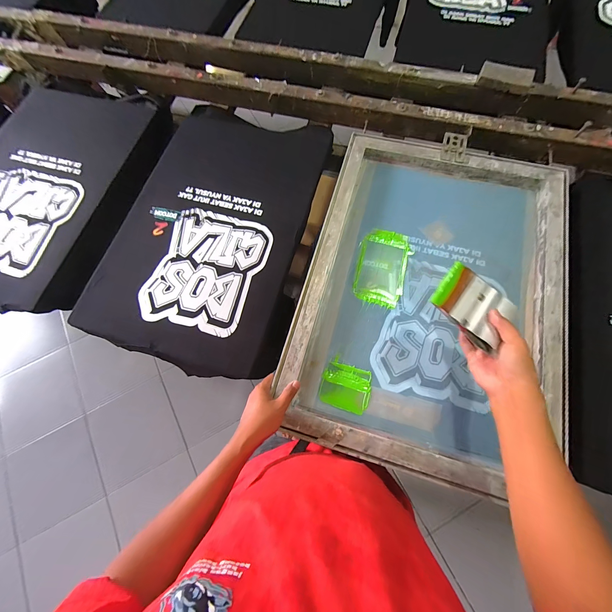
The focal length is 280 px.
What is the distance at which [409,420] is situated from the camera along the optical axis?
0.483m

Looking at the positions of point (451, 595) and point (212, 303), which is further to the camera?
point (212, 303)

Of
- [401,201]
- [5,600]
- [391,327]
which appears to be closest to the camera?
[391,327]

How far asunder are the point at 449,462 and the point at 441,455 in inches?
0.54

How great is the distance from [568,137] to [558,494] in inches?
28.42

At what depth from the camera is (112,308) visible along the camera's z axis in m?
0.598

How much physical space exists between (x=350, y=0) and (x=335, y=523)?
1.305 metres

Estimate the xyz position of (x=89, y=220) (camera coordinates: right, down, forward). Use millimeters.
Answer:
(-512, -202, 653)

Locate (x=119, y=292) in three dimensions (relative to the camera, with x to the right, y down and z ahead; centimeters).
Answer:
(-41.1, -3.0, 61.1)

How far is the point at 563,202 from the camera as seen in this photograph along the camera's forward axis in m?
0.572

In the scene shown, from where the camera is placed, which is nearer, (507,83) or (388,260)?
(388,260)

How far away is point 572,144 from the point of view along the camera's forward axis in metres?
0.614

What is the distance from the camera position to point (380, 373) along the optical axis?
50.8 centimetres

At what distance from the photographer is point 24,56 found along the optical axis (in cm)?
78.7

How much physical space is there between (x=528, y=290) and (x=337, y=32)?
96.6cm

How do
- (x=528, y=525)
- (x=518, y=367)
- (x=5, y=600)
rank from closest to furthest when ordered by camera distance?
(x=528, y=525)
(x=518, y=367)
(x=5, y=600)

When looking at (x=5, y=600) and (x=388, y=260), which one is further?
(x=5, y=600)

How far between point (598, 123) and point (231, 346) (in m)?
0.994

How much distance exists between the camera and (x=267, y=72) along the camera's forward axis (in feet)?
2.524

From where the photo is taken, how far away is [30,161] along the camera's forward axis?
699 millimetres

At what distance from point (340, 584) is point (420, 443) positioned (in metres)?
0.302

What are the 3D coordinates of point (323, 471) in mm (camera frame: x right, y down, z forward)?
(23, 218, 364)

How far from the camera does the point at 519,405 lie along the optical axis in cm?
35.3
